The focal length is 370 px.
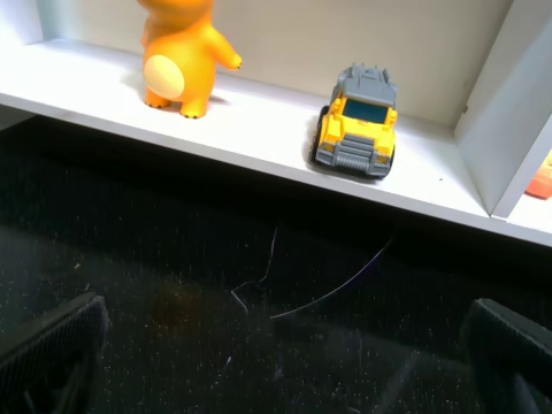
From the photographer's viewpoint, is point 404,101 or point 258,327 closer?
point 258,327

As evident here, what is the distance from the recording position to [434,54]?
408 millimetres

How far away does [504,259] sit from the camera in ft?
1.317

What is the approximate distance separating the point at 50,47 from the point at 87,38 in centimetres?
5.6

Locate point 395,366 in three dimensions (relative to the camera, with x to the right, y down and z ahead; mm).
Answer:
(86, 115, 270)

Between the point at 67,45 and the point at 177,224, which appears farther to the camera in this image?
the point at 67,45

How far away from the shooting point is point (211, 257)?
0.331m

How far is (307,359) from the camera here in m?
0.262

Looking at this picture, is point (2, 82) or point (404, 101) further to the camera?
point (404, 101)

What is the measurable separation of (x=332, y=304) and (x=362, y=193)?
0.308 feet

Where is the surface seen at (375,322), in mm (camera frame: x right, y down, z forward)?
(80, 93, 301)

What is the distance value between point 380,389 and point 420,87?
329 mm

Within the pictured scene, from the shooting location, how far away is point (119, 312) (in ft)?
0.874

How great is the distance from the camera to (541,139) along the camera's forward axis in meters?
0.255

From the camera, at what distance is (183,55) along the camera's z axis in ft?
1.010

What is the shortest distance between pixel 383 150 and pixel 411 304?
0.142 m

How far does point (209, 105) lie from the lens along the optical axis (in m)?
0.379
